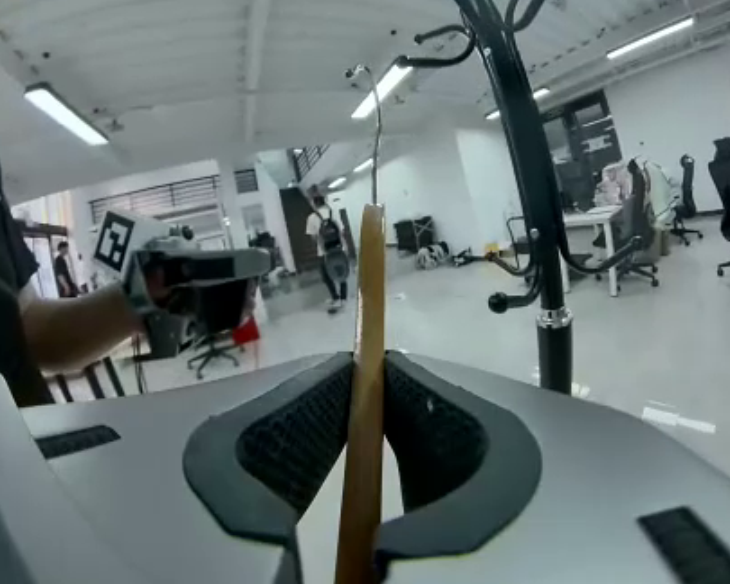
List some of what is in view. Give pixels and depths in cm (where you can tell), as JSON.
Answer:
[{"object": "hanger", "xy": [365, 377]}, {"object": "rack", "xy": [525, 141], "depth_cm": 27.6}]

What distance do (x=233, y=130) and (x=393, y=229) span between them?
3.528 meters

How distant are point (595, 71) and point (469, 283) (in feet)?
12.849

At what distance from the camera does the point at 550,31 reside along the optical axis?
181.3 cm

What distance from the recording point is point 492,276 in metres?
3.523

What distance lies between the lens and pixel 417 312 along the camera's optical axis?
3.113 meters

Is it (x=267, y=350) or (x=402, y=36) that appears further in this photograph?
(x=267, y=350)

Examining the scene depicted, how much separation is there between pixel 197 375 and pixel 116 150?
3.035 meters

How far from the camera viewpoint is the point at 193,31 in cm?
122.2

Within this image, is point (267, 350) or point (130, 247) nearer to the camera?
point (130, 247)

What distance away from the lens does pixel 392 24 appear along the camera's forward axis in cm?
163.6

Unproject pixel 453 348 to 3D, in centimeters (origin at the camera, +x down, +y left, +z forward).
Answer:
(48.2, -71.7, 223.2)

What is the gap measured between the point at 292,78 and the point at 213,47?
94.8 centimetres

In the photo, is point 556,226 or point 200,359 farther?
point 200,359

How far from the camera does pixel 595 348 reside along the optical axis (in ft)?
5.097

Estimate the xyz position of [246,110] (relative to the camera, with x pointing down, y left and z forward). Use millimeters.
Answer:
(-2061, 1440, 2561)

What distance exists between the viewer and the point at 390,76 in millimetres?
1971

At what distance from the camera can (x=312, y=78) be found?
2314 mm
